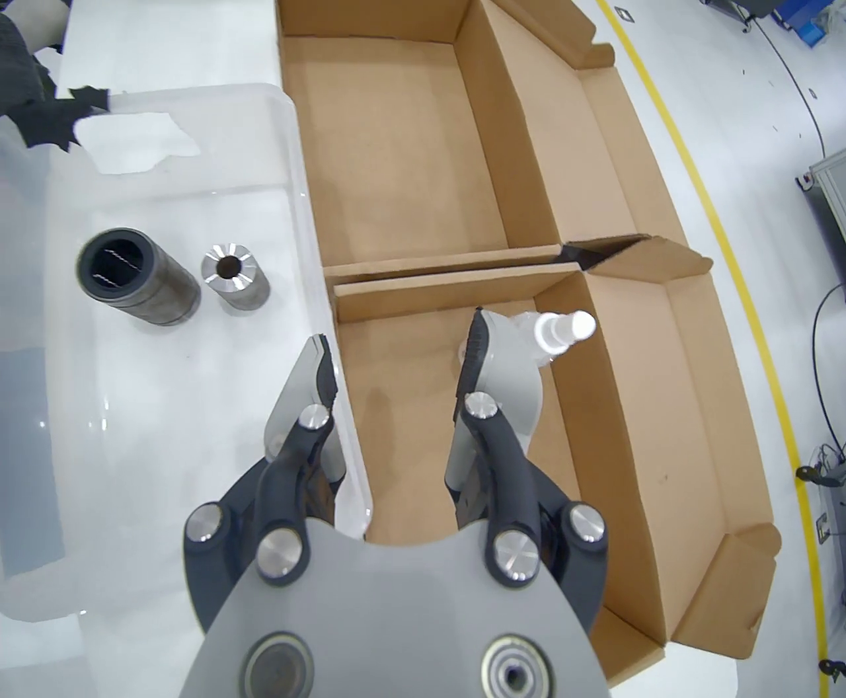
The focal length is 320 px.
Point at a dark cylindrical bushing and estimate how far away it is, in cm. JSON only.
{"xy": [121, 268], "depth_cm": 22.2}
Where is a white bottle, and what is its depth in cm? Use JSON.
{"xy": [547, 333], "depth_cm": 18.9}
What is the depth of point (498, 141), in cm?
32.8
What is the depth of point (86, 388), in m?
0.235
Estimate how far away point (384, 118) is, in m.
0.333
